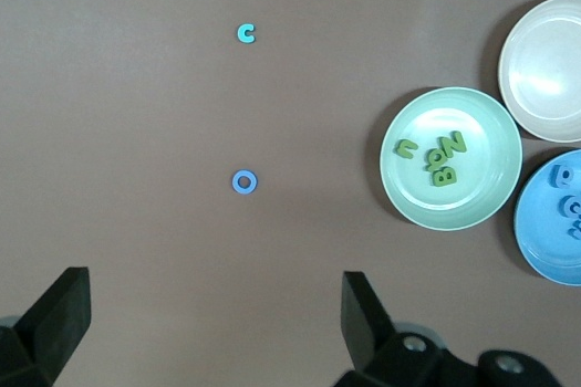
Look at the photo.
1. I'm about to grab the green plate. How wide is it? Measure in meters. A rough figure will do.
Just about 0.19 metres.
